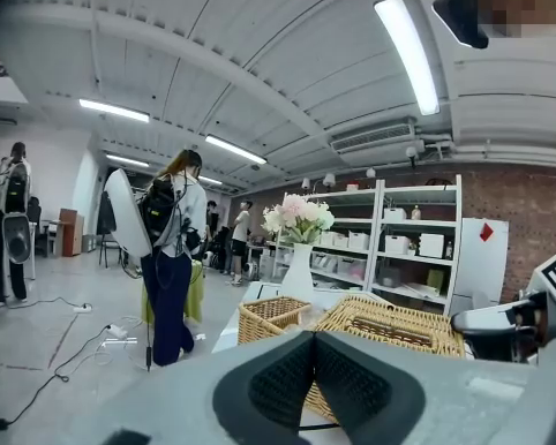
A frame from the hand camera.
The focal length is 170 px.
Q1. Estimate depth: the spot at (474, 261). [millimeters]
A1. Roughly 1064 mm.

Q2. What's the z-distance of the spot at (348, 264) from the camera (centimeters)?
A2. 227.3 cm or so.

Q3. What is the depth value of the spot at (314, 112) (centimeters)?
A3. Somewhere near 241.6 cm.

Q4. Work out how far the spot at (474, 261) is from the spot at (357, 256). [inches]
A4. Around 64.2 in, point to point.

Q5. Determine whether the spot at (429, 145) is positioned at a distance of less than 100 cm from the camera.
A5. No

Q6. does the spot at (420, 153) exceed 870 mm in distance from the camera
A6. Yes

